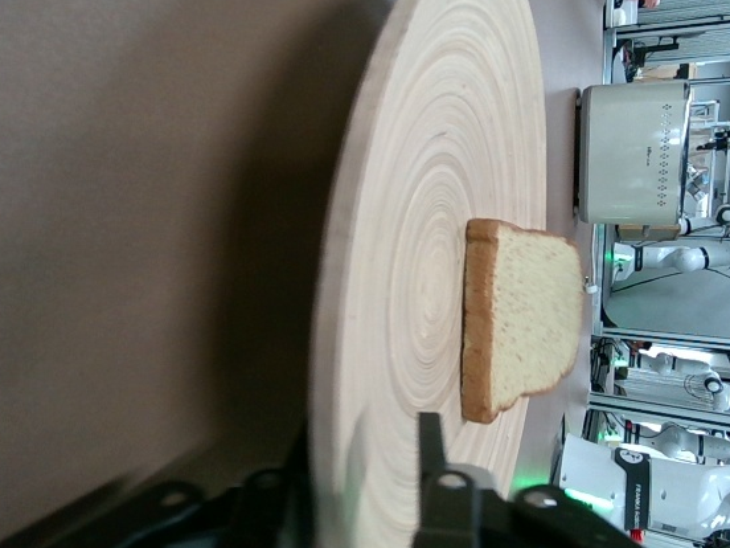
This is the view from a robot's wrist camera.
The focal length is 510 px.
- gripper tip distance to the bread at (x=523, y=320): 17.0 cm
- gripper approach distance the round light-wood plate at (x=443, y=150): 8.5 cm
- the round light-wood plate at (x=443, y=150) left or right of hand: right
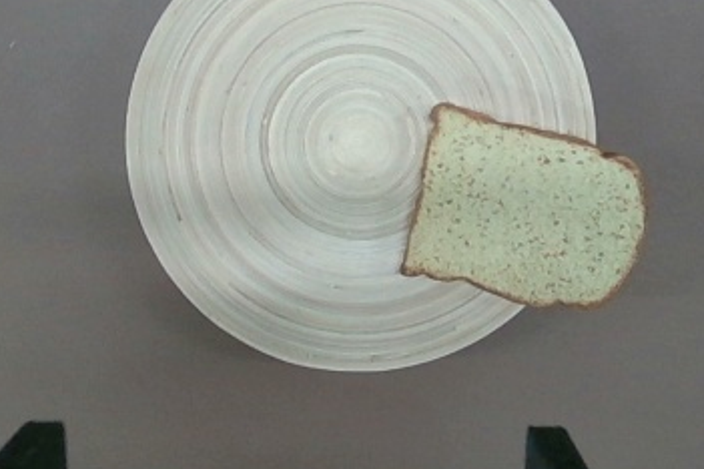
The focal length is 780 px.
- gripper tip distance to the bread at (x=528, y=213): 34.6 cm
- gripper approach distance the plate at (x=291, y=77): 36.2 cm
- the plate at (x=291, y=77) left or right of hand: left
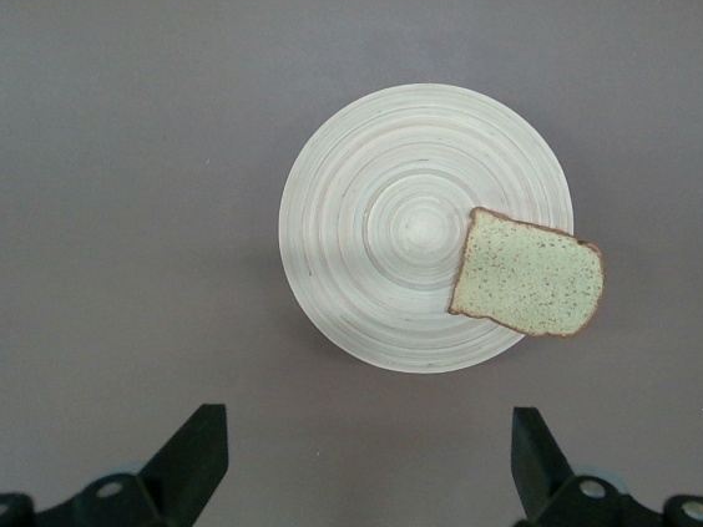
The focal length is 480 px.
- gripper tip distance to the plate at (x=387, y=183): 36.6 cm
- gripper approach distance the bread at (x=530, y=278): 32.0 cm
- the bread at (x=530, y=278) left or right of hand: right
